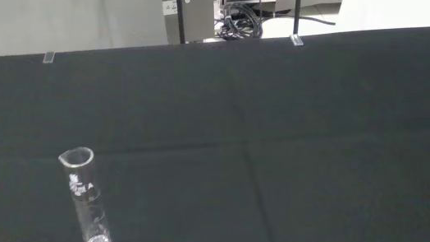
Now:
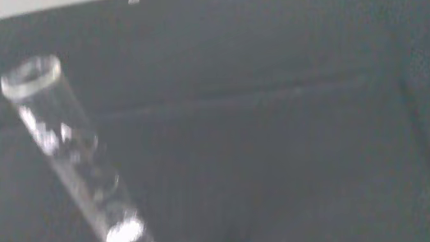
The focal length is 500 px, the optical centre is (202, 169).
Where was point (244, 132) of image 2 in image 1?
[149, 181]
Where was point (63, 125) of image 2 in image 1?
[89, 183]
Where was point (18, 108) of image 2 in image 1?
[68, 173]
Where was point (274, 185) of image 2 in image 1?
[172, 217]
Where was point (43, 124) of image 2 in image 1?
[79, 182]
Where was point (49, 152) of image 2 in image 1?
[77, 196]
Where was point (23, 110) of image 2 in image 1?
[71, 175]
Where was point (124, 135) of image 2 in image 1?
[59, 176]
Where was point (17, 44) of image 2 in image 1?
out of view
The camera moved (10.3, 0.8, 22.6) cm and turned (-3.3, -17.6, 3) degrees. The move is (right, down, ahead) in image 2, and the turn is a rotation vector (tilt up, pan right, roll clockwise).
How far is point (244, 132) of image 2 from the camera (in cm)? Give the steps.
In image 1: (149, 181)
Lens distortion: small
Corrected for the turn = (149, 181) rotated by (3.3, 17.6, -3) degrees = (304, 151)
Shift in x = 304 - 244 = 60 px
Pixels from centre = 304 - 202 = 102 px
Depth = (focal length × move right - pixels from centre × move ahead) / shift = (500 × 10.3 - 102 × 22.6) / 60 = (5150 - 2305.2) / 60 = 2844.8 / 60 = 47.4 cm
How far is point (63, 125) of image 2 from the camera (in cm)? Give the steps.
In image 1: (89, 183)
Lens distortion: small
Corrected for the turn = (89, 183) rotated by (3.3, 17.6, -3) degrees = (245, 156)
Shift in x = 245 - 63 = 182 px
Pixels from centre = 245 - 202 = 43 px
Depth = (focal length × move right - pixels from centre × move ahead) / shift = (500 × 10.3 - 43 × 22.6) / 182 = (5150 - 971.8) / 182 = 4178.2 / 182 = 23.0 cm
